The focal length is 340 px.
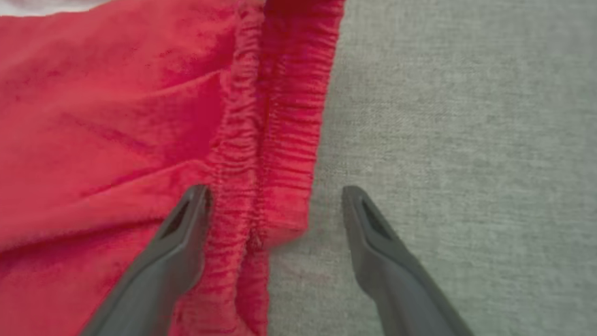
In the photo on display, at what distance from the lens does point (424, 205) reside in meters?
0.107

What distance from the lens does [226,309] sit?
92 millimetres

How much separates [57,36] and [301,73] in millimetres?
116

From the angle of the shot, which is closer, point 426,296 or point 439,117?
point 426,296

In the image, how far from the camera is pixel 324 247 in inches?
4.12

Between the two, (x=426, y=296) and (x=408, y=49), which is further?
(x=408, y=49)

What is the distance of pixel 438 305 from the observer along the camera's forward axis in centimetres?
6.9

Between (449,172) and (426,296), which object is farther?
(449,172)

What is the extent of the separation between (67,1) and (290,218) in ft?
0.505

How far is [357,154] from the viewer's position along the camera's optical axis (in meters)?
0.118

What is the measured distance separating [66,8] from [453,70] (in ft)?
0.580

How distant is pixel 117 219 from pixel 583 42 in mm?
181

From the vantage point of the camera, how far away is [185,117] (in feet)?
0.377

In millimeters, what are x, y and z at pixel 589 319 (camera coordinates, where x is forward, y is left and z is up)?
(91, -75, -39)

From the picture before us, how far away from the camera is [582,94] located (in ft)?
0.397

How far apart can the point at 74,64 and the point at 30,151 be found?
4.1 cm

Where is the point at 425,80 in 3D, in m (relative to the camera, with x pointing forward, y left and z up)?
(0.130, -0.047, 0.032)

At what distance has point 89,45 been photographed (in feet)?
0.432

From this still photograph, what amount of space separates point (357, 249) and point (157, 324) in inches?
2.01

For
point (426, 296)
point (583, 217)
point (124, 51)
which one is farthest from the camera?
point (124, 51)

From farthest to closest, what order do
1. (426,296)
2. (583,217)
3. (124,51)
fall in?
(124,51)
(583,217)
(426,296)

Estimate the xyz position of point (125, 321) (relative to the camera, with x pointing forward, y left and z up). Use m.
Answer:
(0.060, 0.033, -0.029)

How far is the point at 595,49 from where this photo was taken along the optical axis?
130 millimetres
